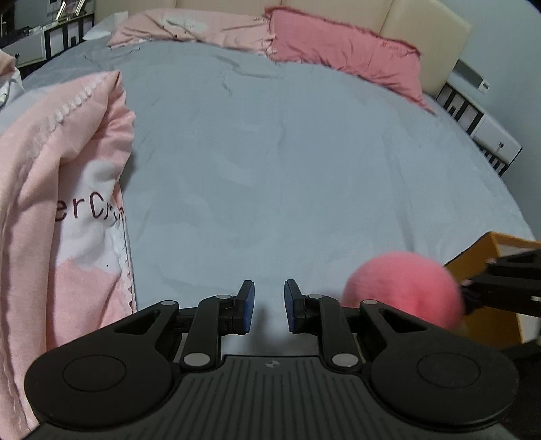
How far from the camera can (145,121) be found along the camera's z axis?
0.342 m

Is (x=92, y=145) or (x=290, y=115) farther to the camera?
(x=290, y=115)

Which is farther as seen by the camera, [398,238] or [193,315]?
[398,238]

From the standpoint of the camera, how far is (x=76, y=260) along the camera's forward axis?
141 mm

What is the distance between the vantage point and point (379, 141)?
1.519 feet

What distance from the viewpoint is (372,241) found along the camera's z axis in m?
0.293

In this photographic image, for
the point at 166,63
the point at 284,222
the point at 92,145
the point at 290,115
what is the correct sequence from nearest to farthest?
the point at 92,145 < the point at 284,222 < the point at 290,115 < the point at 166,63

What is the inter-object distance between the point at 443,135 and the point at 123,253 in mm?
894

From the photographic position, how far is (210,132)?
0.354m

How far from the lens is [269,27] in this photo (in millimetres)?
751

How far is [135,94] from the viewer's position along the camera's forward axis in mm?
390

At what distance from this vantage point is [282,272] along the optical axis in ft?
0.792

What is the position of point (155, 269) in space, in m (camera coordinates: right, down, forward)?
(-0.108, 0.040, 0.212)

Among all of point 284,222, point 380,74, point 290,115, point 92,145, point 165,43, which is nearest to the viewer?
point 92,145

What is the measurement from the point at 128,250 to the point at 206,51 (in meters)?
0.705

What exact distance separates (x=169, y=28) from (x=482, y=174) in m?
1.196

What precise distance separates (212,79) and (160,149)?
282 mm

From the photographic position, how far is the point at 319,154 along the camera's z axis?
1.242 feet

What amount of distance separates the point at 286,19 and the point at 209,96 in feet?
2.252

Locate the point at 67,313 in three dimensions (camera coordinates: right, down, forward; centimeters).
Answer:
(-14.0, 5.9, 12.1)

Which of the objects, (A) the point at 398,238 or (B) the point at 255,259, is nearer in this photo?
(B) the point at 255,259

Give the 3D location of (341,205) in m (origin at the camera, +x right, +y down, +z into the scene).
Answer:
(0.090, -0.027, 0.318)

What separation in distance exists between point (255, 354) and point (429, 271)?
5.84 inches
